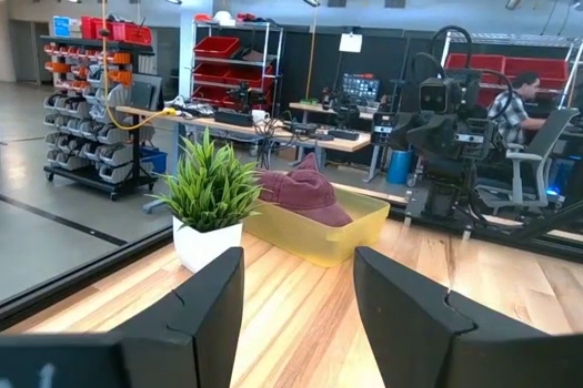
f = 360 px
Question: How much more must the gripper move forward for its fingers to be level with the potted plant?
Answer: Approximately 31.4 cm.

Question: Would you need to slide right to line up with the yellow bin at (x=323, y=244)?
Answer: Yep.

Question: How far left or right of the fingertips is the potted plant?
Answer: Around 7.5 cm left.

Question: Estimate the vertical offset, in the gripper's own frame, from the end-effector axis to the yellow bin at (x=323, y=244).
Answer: You'd move 16.9 cm down.

